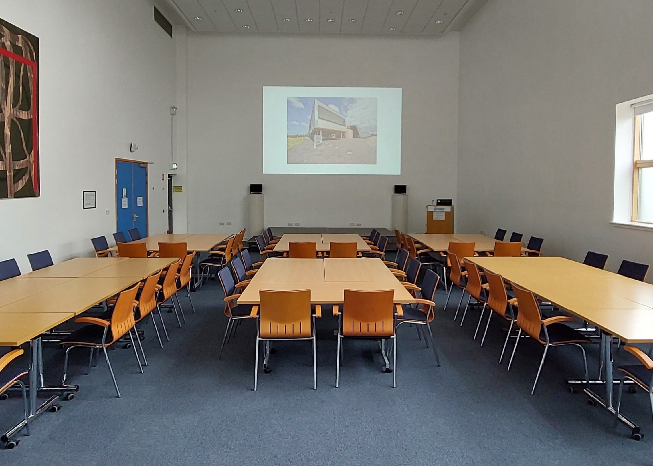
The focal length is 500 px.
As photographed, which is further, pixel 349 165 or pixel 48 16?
pixel 349 165

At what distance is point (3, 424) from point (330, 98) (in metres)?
11.0

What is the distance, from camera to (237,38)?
42.0 ft

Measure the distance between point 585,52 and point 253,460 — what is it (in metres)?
7.12

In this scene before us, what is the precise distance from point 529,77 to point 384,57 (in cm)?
486

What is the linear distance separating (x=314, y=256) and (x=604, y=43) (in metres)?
4.88

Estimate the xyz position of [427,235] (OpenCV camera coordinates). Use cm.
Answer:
(190, 5, 930)

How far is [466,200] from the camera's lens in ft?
41.1

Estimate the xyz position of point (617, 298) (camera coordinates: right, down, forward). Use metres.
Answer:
(2.32, 0.52, 3.95)

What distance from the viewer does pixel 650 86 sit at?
5.77 meters

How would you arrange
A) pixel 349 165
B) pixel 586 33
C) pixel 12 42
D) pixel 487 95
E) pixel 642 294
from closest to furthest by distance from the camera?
pixel 642 294 < pixel 12 42 < pixel 586 33 < pixel 487 95 < pixel 349 165

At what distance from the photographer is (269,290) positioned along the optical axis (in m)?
4.21

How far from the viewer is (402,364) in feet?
15.1

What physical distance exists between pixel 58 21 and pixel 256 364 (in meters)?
6.06

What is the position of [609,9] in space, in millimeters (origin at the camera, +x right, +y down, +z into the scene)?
(3711, -2935, 6504)

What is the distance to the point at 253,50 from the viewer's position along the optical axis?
42.0 ft

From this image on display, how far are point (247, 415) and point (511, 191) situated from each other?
309 inches

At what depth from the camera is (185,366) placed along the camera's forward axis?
4.54 m

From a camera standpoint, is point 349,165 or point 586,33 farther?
point 349,165

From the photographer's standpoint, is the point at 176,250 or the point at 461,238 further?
the point at 461,238

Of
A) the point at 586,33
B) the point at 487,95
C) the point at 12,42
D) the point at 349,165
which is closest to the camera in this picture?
the point at 12,42

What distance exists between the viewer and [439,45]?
12992 mm

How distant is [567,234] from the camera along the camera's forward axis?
766 centimetres
